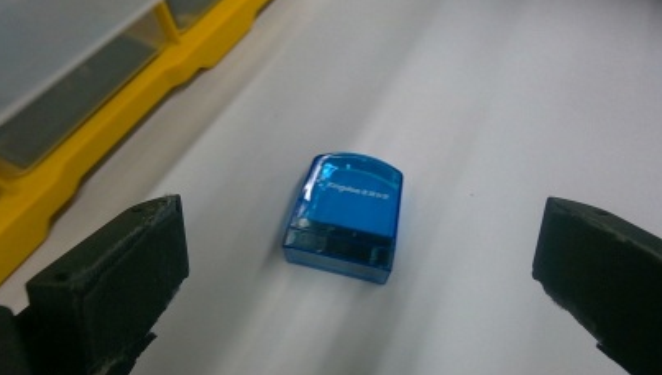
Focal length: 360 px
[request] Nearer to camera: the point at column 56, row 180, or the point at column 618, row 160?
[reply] The point at column 56, row 180.
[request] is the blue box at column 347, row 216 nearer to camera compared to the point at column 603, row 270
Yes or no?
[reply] No.
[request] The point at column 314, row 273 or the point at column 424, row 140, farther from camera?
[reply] The point at column 424, row 140.
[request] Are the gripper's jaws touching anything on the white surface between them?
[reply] No, the jaws are open and apart from the object between them.
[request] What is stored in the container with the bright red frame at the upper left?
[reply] The frame at the upper left is yellow, not red, and no contents can be made out.
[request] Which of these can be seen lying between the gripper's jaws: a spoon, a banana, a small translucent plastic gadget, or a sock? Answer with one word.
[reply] Gadget
